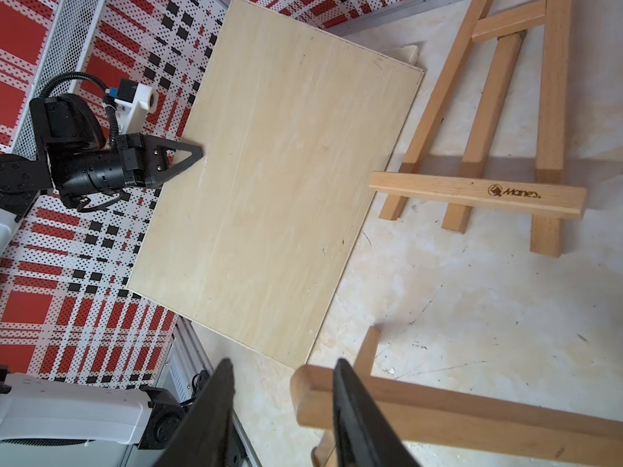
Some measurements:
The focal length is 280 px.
Query: Along the approach axis only, how far from the fingertips to the wooden leg seen at (429, 415)?
Result: approx. 1.1 cm
Query: The gripper must shift which way to line up with the pale board seen at (300, 111), left or right?
Result: right
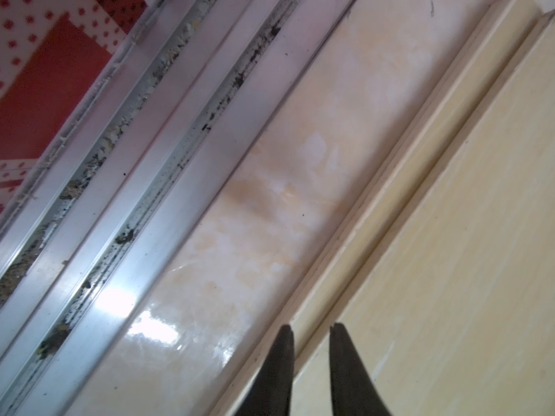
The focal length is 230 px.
Query: Along the approach axis only, how far from the fingertips to the wooden board seen at (502, 31)?
Result: approx. 11.5 cm
Query: The gripper must shift which way to line up with the wooden board seen at (502, 31), left or right?
Result: right
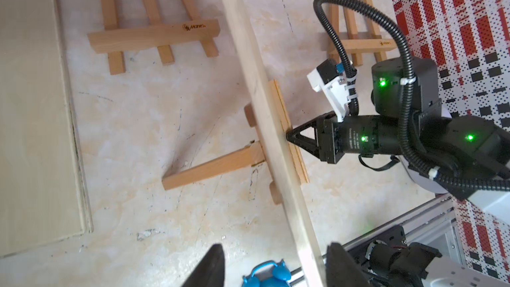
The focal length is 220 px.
Query: Along the approach axis only, how far from the fingertips to the pale wooden board seen at (20, 202)?
Result: approx. 16.7 cm
Query: The gripper must shift which way to line up with the pale wooden board seen at (20, 202), left or right?
Result: left
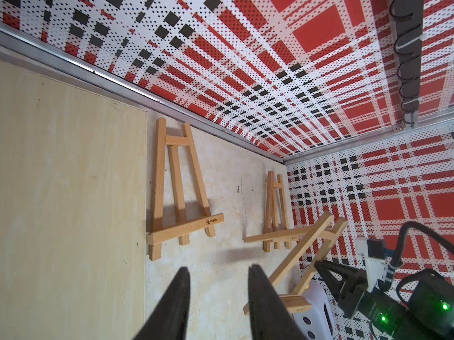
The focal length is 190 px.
Query: Along the approach axis only, how far from the fingertips to the pale wooden board seen at (44, 145)?
Result: approx. 20.7 cm
Query: The gripper must shift which way to line up with the pale wooden board seen at (44, 145), left or right?
Result: left
